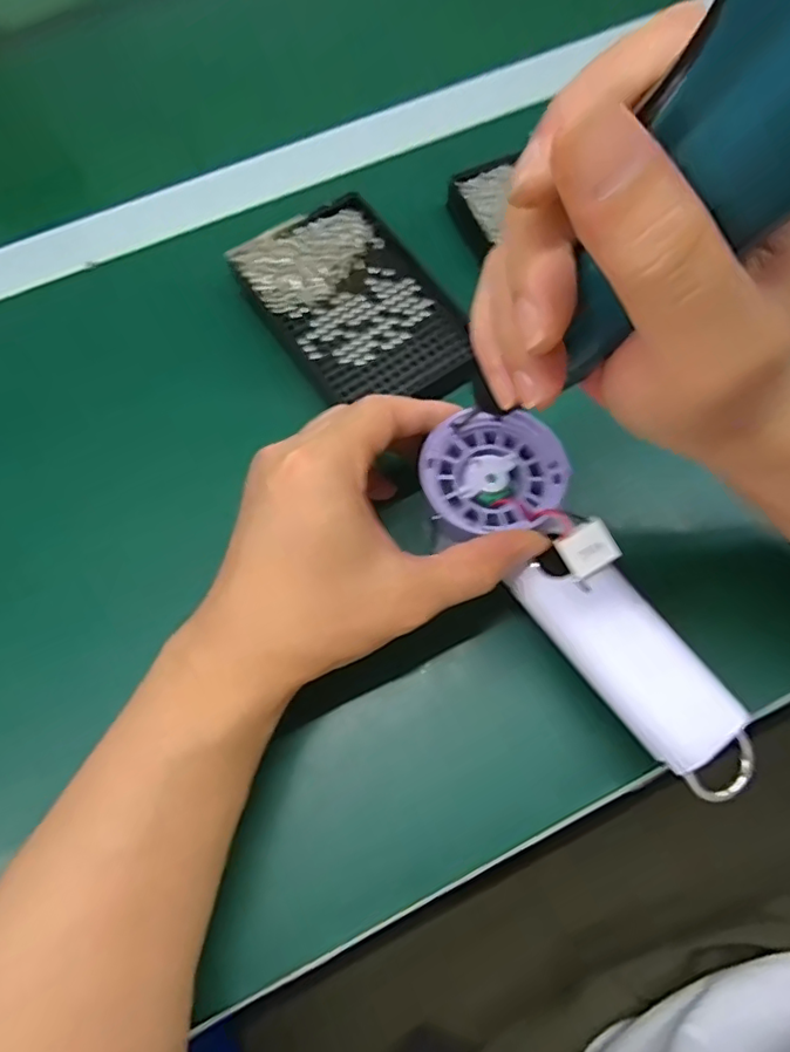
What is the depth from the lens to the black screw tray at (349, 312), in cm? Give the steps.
Opposite edges: (290, 220), (427, 398)
Physical span across the line of sight ≈ 12.8 cm
Span in the image = √((427 − 290)² + (398 − 220)²) = 225 px
Focal length ≈ 650 px
Distance = focal length × physical span ÷ span in the image = 650 × 12.8 ÷ 225 = 37.0 cm
